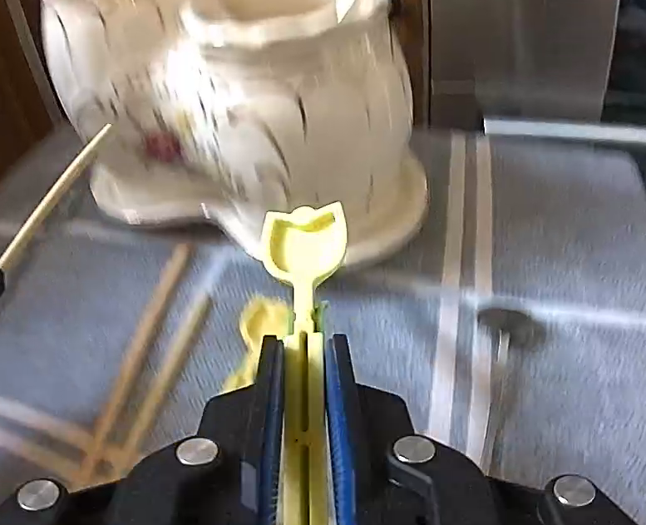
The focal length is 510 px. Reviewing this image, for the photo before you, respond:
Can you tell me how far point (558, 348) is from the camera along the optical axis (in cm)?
19.3

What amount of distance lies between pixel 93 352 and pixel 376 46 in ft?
0.581

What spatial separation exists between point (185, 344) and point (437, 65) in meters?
0.409

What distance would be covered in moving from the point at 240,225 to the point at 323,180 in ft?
0.189

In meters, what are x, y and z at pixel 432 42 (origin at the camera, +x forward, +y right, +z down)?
(0.476, 0.113, -0.220)

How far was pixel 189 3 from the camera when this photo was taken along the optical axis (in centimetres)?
18.2

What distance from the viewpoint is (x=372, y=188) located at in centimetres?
20.3

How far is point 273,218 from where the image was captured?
0.488ft

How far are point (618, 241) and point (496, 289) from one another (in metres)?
0.076

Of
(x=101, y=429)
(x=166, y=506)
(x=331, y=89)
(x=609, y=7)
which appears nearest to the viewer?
(x=166, y=506)

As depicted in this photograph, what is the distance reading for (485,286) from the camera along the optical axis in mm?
221

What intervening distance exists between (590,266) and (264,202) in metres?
0.154

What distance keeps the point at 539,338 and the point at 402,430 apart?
0.130 metres

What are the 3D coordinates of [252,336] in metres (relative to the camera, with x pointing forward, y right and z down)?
(0.210, -0.029, 0.031)

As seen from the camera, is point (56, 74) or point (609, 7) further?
point (609, 7)

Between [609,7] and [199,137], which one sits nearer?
[199,137]

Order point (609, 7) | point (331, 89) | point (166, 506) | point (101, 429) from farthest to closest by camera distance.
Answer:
point (609, 7), point (101, 429), point (331, 89), point (166, 506)

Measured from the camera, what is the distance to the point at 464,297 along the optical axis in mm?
218

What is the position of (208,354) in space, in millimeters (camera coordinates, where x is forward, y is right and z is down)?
(211, -48, 39)

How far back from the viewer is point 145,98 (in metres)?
0.193

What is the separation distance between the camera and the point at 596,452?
0.523 ft

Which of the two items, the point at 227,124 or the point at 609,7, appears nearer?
the point at 227,124

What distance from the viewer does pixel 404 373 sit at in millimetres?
196
